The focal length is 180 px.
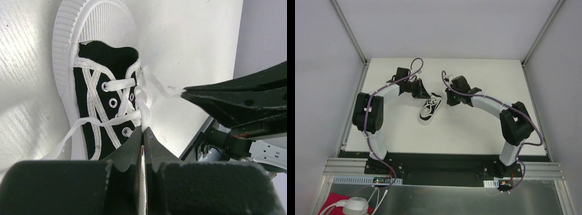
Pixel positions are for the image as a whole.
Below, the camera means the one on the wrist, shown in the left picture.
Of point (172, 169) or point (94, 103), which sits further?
point (94, 103)

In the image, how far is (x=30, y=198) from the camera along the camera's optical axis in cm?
3.0

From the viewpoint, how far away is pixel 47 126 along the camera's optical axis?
175 millimetres

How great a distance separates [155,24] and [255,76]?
15.6 centimetres

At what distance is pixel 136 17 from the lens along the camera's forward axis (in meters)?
0.229

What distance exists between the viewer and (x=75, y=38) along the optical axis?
135mm

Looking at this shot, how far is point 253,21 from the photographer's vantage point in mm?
609

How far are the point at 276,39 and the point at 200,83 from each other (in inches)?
15.27

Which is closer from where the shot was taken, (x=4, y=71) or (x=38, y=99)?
(x=4, y=71)

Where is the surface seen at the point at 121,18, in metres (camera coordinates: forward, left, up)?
(0.166, 0.022, 0.087)

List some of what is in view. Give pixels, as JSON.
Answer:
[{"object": "white lace", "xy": [146, 105]}]

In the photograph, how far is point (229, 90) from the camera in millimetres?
203

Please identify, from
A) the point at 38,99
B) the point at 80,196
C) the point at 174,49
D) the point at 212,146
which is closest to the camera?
the point at 80,196

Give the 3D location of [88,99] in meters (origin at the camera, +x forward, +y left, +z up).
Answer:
(0.151, 0.048, 0.009)

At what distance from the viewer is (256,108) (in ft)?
0.577

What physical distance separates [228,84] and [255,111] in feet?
0.136

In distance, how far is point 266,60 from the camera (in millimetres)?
657

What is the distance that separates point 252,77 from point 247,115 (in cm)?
4.4
